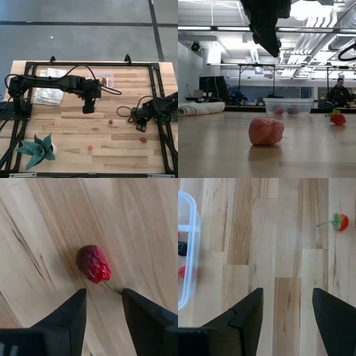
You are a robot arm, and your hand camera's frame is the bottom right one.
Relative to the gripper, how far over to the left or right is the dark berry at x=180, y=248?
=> left by 17.0 cm
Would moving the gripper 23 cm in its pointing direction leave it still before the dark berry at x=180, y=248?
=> no
